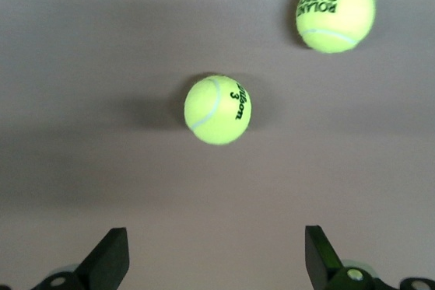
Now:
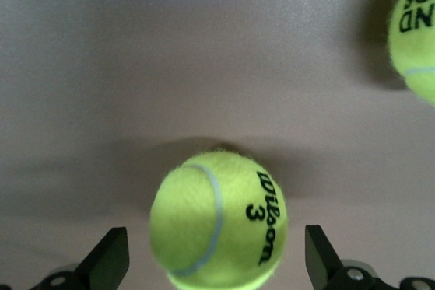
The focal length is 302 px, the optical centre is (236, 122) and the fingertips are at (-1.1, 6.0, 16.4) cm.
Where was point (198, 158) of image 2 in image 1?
[208, 77]
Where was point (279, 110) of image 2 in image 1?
[249, 57]
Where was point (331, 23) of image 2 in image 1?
[272, 13]
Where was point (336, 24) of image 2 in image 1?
[275, 14]
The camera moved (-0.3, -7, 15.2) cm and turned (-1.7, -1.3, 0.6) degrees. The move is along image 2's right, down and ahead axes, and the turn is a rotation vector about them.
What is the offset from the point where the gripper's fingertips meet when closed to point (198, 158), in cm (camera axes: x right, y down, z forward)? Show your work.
In image 1: (208, 77)
Lens distortion: small
Without the rotation = (208, 77) rotated by (1.7, 1.3, -0.6) degrees = (214, 68)
Parallax in y = 68 − 158 = -90 px
Pixels from centre = 68 − 122 = -54 px
Depth = (focal length × move down − pixels from centre × move ahead) / parallax = (302 × (-7) − (-54) × 15.2) / (-90) = (-2114 − (-820.8)) / (-90) = -1293.2 / (-90) = 14.4 cm
Right of the camera = (x − centre x) × depth / focal length = (198 − 236) × 14.4 / 302 = -1.8 cm
Down from the camera = (y − centre y) × depth / focal length = (158 − 122) × 14.4 / 302 = 1.7 cm
Offset = (right, down, depth) − fingertips = (-1.8, 1.7, 14.4) − (-1.1, 6.0, 16.4) = (-0.7, -4.3, -2.0) cm
Would closing now pinch that exact spot? no
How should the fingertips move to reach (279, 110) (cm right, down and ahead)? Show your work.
In image 1: (249, 57)
Lens distortion: small
Without the rotation = (249, 57) rotated by (1.7, 1.3, -0.6) degrees = (255, 47)
Parallax in y = 47 − 110 = -63 px
Pixels from centre = 47 − 122 = -75 px
Depth = (focal length × move down − pixels from centre × move ahead) / parallax = (302 × (-7) − (-75) × 15.2) / (-63) = (-2114 − (-1140)) / (-63) = -974 / (-63) = 15.5 cm
Right of the camera = (x − centre x) × depth / focal length = (279 − 236) × 15.5 / 302 = 2.2 cm
Down from the camera = (y − centre y) × depth / focal length = (110 − 122) × 15.5 / 302 = -0.6 cm
Offset = (right, down, depth) − fingertips = (2.2, -0.6, 15.5) − (-1.1, 6.0, 16.4) = (3.3, -6.6, -0.9) cm
Would closing now pinch that exact spot? no
